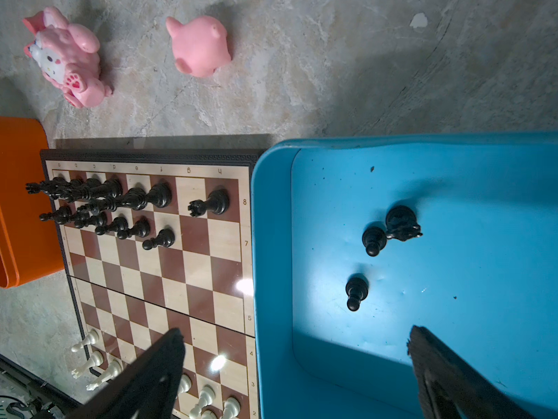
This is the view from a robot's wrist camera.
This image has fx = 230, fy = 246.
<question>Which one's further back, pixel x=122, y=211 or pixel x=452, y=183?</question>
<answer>pixel x=122, y=211</answer>
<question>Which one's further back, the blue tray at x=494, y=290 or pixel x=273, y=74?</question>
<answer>pixel x=273, y=74</answer>
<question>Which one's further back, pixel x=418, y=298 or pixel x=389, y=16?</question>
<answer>pixel x=418, y=298</answer>
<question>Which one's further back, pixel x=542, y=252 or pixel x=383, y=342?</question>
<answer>pixel x=383, y=342</answer>
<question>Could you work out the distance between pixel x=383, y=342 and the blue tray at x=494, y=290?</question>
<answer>0.078 m</answer>
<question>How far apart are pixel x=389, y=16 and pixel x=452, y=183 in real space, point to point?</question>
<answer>0.097 m</answer>
